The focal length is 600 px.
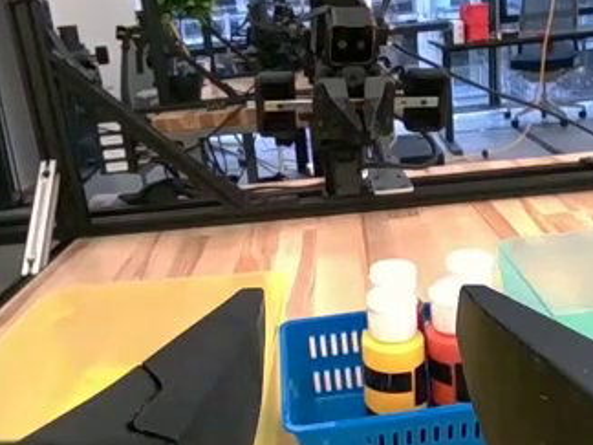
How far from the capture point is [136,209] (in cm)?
82.1

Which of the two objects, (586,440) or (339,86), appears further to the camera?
(339,86)

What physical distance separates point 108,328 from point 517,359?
0.429 metres

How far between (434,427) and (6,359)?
281 mm

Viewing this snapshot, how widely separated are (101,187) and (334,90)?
48.5 centimetres

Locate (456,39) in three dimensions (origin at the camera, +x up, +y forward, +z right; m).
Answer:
(1.243, 3.985, 1.089)

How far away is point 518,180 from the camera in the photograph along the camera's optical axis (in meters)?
0.771

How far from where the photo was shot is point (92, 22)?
330.7cm

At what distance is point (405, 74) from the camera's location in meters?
0.581

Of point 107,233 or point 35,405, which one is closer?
point 35,405

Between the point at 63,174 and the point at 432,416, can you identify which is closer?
the point at 432,416

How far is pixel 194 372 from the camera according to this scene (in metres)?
0.073

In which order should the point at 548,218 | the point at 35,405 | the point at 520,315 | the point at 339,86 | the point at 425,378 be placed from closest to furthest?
the point at 520,315, the point at 425,378, the point at 35,405, the point at 339,86, the point at 548,218

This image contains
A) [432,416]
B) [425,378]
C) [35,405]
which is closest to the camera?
[432,416]

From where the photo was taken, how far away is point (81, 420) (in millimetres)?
62

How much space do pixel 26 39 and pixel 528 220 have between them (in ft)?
2.039

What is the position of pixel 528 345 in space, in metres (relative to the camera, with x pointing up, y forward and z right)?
(-0.017, 0.083, 0.033)

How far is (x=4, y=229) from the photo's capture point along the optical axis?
2.697 feet

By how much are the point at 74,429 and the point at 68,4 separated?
3661 millimetres

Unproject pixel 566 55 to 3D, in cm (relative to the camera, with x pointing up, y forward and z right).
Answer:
(119.5, 417.1, 193.7)

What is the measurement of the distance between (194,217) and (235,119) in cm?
103.4

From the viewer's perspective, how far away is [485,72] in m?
4.187

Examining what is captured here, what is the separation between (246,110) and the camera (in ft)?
5.787
